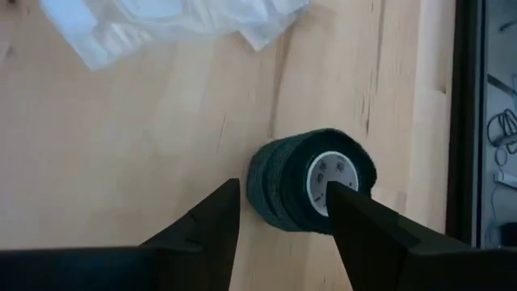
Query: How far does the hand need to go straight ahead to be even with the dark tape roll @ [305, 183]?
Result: 0.9 centimetres
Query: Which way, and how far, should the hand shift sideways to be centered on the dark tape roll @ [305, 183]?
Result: right by 1.0 centimetres
